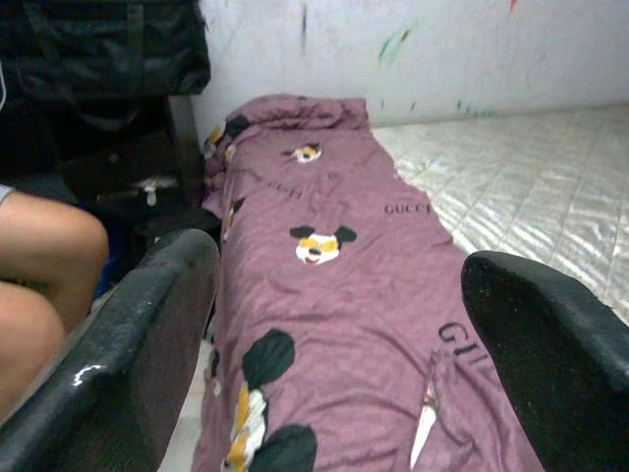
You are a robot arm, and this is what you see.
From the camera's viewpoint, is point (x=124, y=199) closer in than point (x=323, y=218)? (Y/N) N
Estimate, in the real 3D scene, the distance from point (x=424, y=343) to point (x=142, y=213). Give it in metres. 0.871 m
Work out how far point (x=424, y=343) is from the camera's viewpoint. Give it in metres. 0.569 m
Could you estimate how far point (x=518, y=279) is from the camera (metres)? 0.077 m
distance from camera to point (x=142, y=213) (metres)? 1.120 m
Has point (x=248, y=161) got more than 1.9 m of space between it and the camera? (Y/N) N
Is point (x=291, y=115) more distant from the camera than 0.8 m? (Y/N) Y
